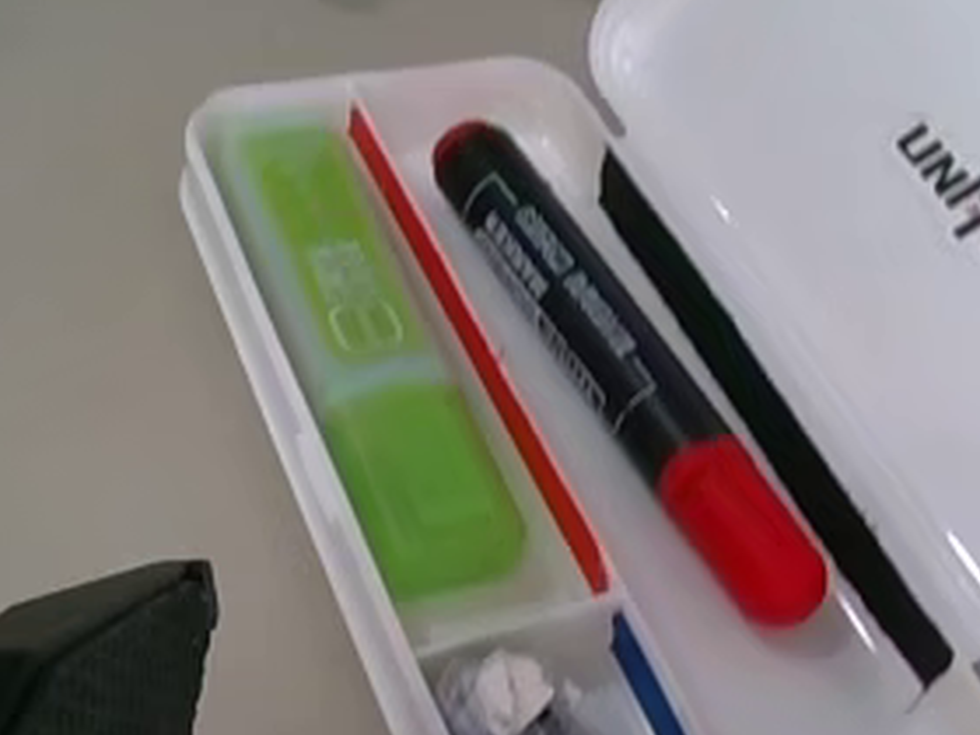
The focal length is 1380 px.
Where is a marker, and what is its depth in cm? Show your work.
Pixel: (663, 421)
Endpoints: (591, 401), (665, 347)
Span in the image = sqrt((665 - 591)^2 + (401 - 347)^2) = 92 px
Actual span: about 1.8 cm
Distance = focal length * actual span / span in the image = 1380 * 1.8 / 92 = 27.0 cm
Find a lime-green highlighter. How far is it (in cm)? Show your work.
Pixel: (439, 516)
Endpoints: (301, 387), (426, 333)
Span in the image = sqrt((426 - 301)^2 + (387 - 333)^2) = 136 px
Actual span: about 2.6 cm
Distance = focal length * actual span / span in the image = 1380 * 2.6 / 136 = 26.4 cm
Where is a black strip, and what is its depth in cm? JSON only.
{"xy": [820, 498], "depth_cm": 26.3}
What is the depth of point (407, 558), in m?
0.236
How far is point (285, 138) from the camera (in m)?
0.296
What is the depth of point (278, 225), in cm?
28.2
